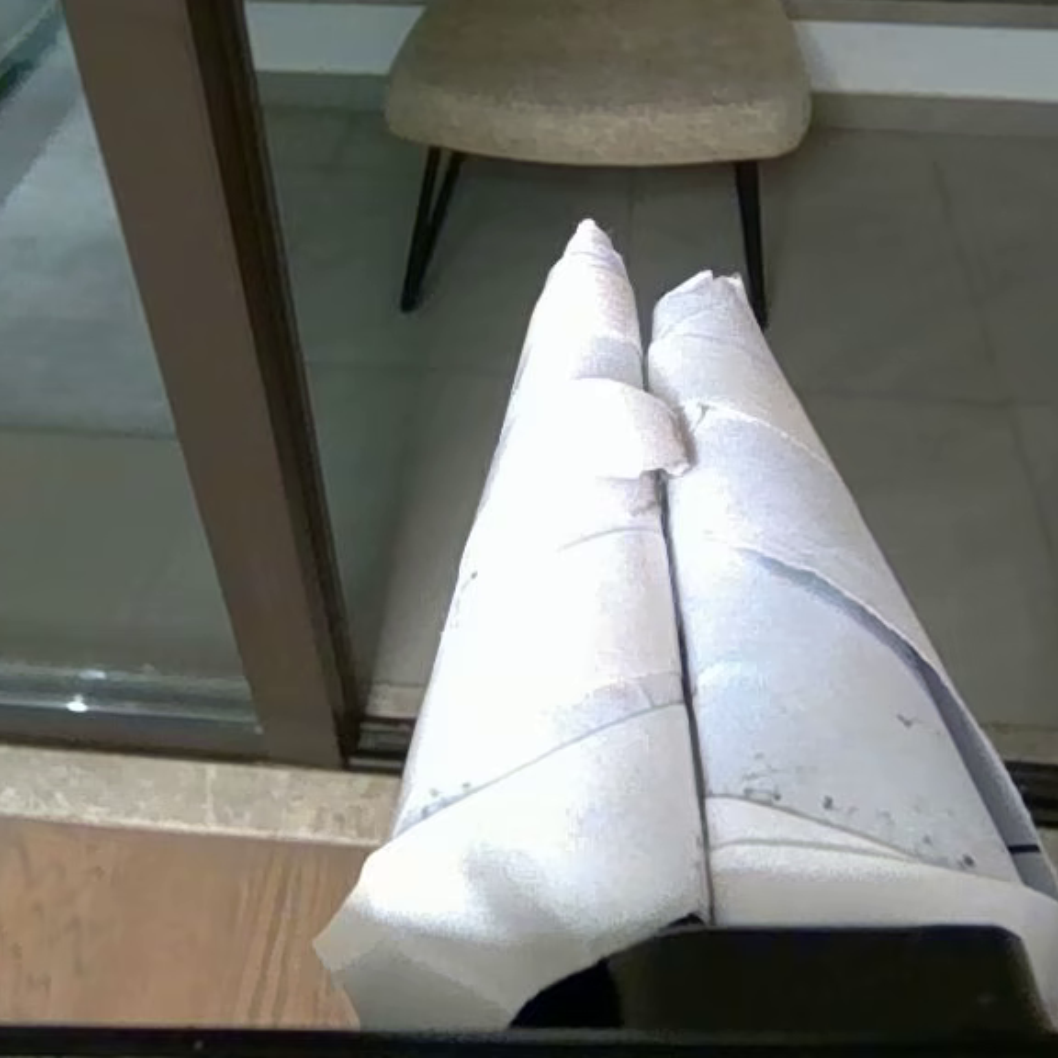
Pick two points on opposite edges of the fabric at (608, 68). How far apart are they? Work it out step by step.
True span ≈ 61.8 cm
Edges: (395, 63), (804, 74)
Span in the image = √((804 − 395)² + (74 − 63)²) = 409 px
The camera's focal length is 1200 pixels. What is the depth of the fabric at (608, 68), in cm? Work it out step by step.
Depth = focal length × true span ÷ span in the image = 1200 × 61.8 ÷ 409 = 181.3 cm
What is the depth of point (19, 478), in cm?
109.6
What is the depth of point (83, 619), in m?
1.24
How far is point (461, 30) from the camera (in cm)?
189.8
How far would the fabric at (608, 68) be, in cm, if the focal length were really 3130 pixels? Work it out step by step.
Depth = focal length × true span ÷ span in the image = 3130 × 61.8 ÷ 409 = 472.9 cm
